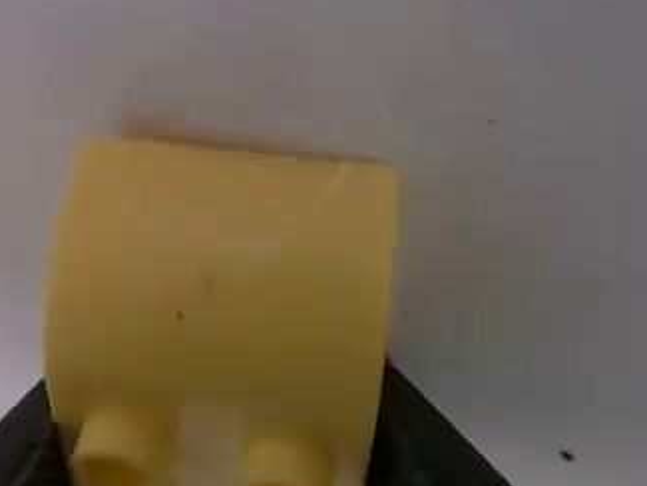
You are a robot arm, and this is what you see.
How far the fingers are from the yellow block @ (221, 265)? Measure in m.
0.030 meters

